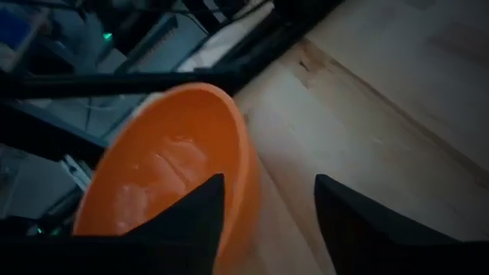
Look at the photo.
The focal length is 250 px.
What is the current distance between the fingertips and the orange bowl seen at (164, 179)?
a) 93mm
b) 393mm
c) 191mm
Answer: c)
